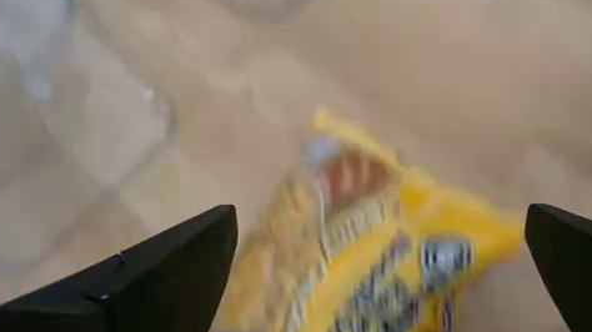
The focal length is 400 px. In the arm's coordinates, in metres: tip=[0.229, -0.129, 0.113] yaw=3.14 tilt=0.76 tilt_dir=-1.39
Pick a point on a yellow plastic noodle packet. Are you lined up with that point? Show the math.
Yellow plastic noodle packet: pixel (371, 241)
Where the gripper would land if lowered straight down: (395, 253)
Error right in the image ≈ -0.010 m
Error up in the image ≈ 0.005 m
Image right, in the arm's axes = (cos(yaw), sin(yaw)) = (cos(3.14), sin(3.14)) = (-1.000, 0.002)
Image up, in the arm's axes = (-sin(yaw), cos(yaw)) = (-0.002, -1.000)
Move = error right * image right + error up * image up = -0.010 * (-1.000, 0.002) + 0.005 * (-0.002, -1.000) = (0.010, -0.005) m
Target = tip + move = (0.229, -0.129) + (0.010, -0.005) = (0.239, -0.134) m
Distance to move = sqrt(0.010^2 + (-0.005)^2) = 0.011 m
Lined up (within 0.02 m)? 0.011 < 0.02, so yes
